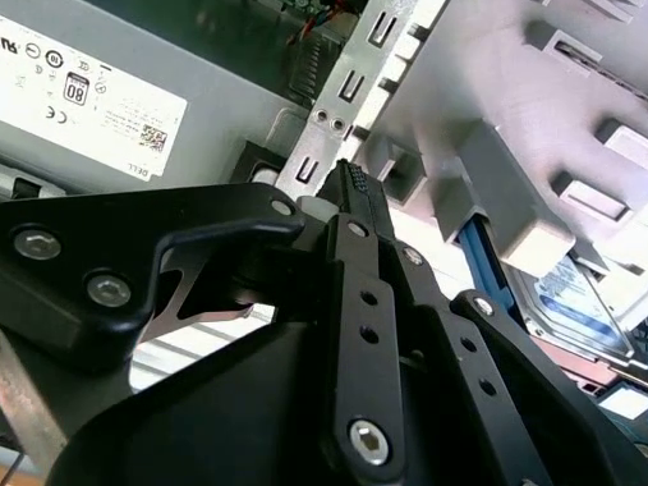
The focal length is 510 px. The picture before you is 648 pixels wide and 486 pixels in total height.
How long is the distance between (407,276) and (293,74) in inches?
5.55

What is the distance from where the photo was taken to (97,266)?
0.249 feet

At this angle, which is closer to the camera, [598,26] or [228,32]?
[228,32]

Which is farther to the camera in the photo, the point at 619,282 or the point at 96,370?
the point at 619,282

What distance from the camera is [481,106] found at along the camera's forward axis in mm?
350

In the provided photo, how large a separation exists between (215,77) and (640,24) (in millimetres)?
283

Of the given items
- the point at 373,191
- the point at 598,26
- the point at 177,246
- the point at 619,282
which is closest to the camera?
the point at 177,246

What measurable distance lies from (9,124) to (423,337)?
194 millimetres

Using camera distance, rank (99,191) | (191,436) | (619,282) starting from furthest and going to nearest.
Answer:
(619,282)
(99,191)
(191,436)

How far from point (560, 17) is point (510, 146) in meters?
0.090

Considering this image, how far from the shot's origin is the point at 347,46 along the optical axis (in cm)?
17.3

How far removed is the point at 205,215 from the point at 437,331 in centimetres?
5.0

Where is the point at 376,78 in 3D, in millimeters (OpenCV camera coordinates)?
(18, -58, 177)

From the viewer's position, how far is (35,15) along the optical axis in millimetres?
181

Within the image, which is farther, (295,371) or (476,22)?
(476,22)

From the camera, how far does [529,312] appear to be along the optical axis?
0.280m

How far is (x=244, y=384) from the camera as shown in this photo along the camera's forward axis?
0.240 ft

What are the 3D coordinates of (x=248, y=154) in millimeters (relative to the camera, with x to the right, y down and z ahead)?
(-30, -35, 200)

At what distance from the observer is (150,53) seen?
18.7 centimetres

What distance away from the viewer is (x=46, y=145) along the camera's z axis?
209 mm

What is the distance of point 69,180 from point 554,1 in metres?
0.298

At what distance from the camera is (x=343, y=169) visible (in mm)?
155

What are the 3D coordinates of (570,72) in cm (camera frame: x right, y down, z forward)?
(16.5, -11.4, 33.5)
